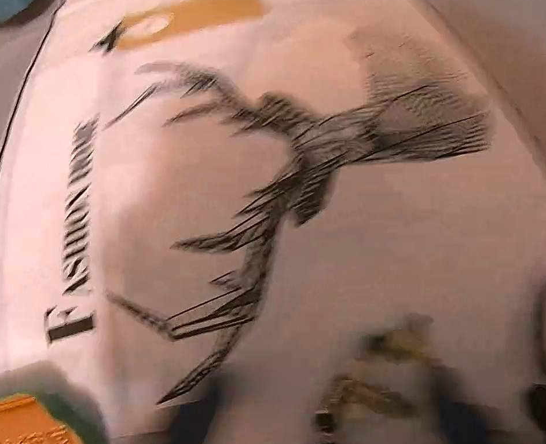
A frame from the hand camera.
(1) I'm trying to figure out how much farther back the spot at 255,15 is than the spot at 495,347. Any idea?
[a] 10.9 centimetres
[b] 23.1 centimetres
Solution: a
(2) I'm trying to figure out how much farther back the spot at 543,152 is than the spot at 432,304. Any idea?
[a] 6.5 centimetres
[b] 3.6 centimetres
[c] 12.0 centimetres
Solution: b
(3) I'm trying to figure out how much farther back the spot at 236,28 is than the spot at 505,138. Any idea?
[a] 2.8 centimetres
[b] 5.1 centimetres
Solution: b
